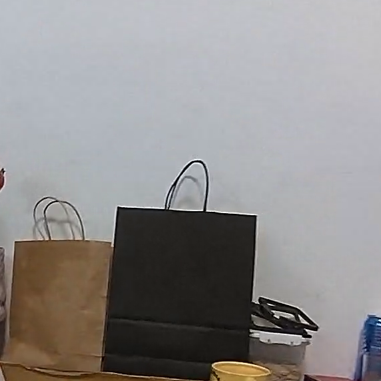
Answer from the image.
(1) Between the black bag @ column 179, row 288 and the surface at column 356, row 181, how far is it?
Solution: My estimate is 43.6 cm.
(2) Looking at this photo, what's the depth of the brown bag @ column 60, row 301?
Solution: Looks like 89.5 cm.
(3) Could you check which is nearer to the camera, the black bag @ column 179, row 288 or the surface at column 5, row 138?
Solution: Pretty sure it's the black bag @ column 179, row 288.
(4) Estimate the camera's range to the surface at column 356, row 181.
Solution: Its depth is about 99.1 cm.
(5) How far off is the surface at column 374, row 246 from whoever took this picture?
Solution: It's roughly 97.0 cm from the lens.
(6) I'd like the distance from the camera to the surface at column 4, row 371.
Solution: Roughly 64.5 cm.
